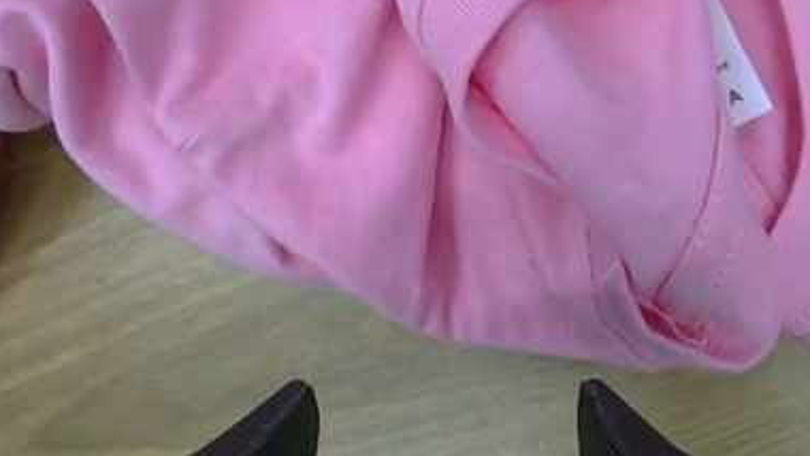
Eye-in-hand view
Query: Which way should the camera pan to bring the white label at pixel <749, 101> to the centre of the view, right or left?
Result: Right
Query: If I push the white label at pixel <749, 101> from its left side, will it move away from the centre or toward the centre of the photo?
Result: Away from the centre
